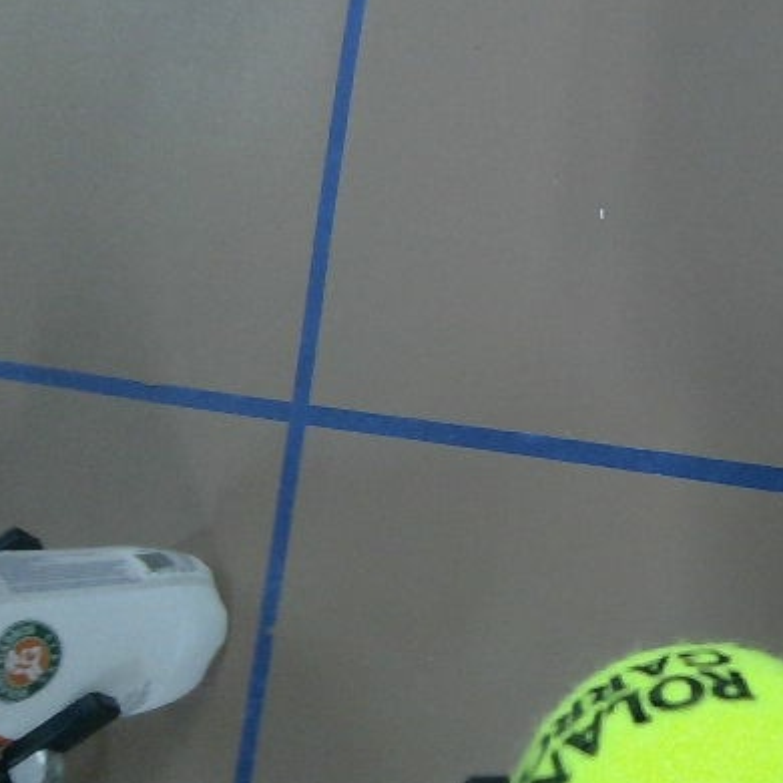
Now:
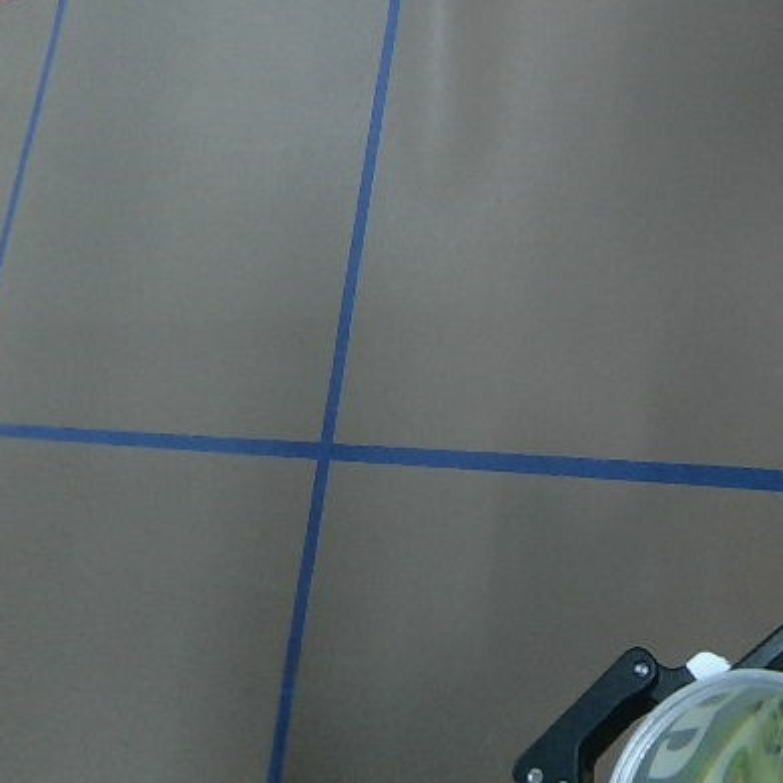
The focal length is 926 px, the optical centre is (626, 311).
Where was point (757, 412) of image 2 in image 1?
[114, 328]
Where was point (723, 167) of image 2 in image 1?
[120, 103]
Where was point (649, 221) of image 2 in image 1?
[60, 147]
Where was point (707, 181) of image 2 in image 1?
[107, 115]
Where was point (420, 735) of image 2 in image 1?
out of view
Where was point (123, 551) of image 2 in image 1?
out of view
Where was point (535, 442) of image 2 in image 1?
out of view
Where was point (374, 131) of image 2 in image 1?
out of view
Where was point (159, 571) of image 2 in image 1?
out of view
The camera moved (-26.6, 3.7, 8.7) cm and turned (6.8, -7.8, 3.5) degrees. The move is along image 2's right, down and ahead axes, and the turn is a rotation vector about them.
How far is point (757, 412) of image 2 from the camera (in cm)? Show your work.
In image 1: (114, 328)
Lens distortion: small
With the camera's turn undone = (114, 328) rotated by (-6.8, 7.8, -3.5) degrees = (269, 460)
Disparity in x = 269 − 757 = -488 px
Pixels from centre = 269 − 626 = -357 px
Depth = (focal length × move right − pixels from centre × move ahead) / disparity = (926 × (-26.6) − (-357) × 8.7) / (-488) = (-24631.6 − (-3105.9)) / (-488) = -21525.7 / (-488) = 44.1 cm
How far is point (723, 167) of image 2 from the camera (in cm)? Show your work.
In image 1: (120, 103)
Lens distortion: small
With the camera's turn undone = (120, 103) rotated by (-6.8, 7.8, -3.5) degrees = (273, 250)
Disparity in x = 273 − 723 = -450 px
Pixels from centre = 273 − 626 = -353 px
Depth = (focal length × move right − pixels from centre × move ahead) / disparity = (926 × (-26.6) − (-353) × 8.7) / (-450) = (-24631.6 − (-3071.1)) / (-450) = -21560.5 / (-450) = 47.9 cm
